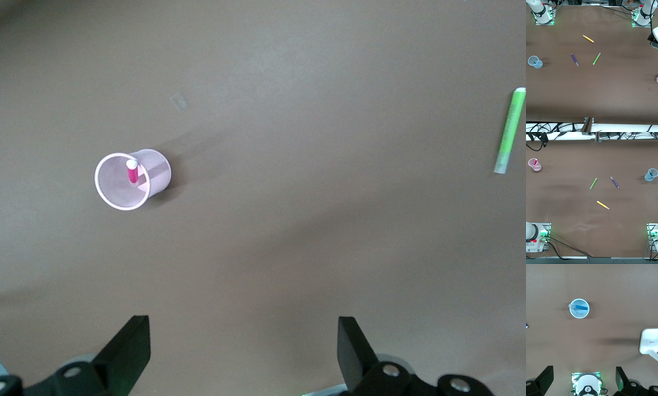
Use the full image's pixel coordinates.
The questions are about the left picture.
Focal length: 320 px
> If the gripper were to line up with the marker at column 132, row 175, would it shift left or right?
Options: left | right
left
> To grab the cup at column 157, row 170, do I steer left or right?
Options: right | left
left
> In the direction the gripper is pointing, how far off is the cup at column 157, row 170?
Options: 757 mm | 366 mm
366 mm
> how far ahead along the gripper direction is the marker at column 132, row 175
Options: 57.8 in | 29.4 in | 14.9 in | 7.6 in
14.9 in
